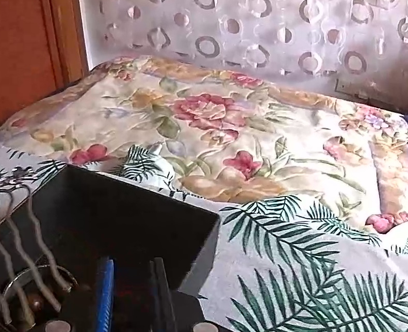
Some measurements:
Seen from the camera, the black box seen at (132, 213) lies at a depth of 22 centimeters.
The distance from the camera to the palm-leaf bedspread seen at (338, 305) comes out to 21 centimeters.
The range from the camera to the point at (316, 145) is 93 centimeters.
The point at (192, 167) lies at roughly 79 centimeters from the camera.
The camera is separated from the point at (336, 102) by 118 centimeters.
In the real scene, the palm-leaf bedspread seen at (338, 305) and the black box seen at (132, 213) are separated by 17 centimeters, point to point.
